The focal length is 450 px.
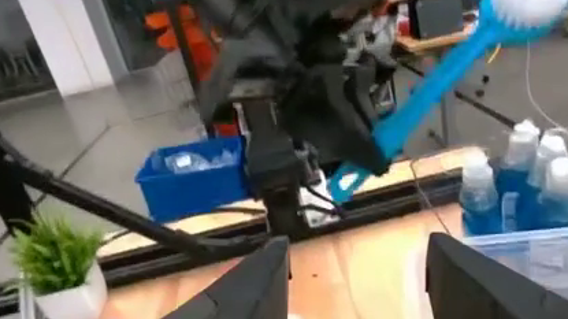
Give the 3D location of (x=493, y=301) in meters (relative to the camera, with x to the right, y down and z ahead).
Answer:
(0.035, 0.023, 0.070)

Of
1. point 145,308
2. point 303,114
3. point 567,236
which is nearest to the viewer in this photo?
point 303,114

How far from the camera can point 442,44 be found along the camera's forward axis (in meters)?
2.15

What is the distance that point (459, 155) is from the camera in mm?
791

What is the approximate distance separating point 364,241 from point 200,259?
25.5cm

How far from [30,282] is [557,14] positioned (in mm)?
646

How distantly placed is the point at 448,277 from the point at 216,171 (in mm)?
2206

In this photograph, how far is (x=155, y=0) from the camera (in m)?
2.52

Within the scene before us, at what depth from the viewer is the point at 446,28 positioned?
2185 millimetres

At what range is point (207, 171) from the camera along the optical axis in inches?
89.69

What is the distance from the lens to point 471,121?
3054 millimetres

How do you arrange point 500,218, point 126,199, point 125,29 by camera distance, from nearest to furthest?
point 500,218 → point 126,199 → point 125,29

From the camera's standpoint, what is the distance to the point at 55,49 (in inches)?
210.25

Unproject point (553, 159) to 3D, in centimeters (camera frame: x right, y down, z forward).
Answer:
(27.0, 0.0, 42.5)

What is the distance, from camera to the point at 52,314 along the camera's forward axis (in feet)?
1.99

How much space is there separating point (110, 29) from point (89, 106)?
3.070 ft

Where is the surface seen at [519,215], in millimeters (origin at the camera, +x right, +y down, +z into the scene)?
(261, 62, 472)

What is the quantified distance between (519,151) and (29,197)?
63.7 cm

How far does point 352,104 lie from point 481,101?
3.41m

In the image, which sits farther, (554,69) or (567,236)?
(554,69)

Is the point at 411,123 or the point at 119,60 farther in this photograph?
the point at 119,60

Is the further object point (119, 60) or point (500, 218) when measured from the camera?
point (119, 60)

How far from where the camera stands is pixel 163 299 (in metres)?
0.64
